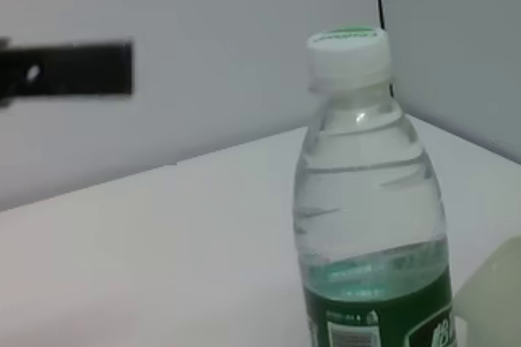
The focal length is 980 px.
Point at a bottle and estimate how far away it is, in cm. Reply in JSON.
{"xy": [369, 198], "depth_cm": 36.7}
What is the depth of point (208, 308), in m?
0.550
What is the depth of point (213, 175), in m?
0.752
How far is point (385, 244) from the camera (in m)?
0.369
